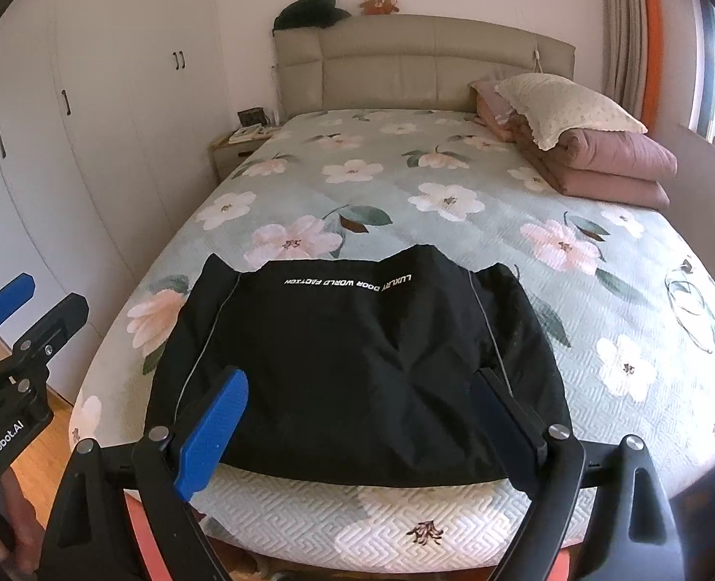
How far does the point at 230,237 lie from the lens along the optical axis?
2.172ft

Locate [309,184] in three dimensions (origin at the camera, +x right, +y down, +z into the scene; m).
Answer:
(-0.149, -0.325, 0.873)

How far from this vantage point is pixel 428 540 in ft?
0.78

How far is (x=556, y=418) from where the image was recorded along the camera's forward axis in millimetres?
241

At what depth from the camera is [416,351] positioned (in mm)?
291

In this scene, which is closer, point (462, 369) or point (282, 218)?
point (462, 369)

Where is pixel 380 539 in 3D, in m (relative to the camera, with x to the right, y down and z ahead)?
(0.024, 0.273, 0.244)

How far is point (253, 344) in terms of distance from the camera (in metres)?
0.31

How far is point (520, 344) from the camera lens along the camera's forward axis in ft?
1.02

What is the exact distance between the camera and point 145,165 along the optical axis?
1.17 metres

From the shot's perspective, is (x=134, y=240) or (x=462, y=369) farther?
(x=134, y=240)

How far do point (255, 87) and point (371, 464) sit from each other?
233.1 cm

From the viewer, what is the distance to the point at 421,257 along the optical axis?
356mm

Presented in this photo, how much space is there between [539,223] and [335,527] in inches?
31.14

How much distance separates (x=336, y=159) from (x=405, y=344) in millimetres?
908

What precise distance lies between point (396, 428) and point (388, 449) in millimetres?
21

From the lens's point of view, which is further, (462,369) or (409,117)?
(409,117)

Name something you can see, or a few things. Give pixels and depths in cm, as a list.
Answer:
- floral bed (459,168): 91.5 cm
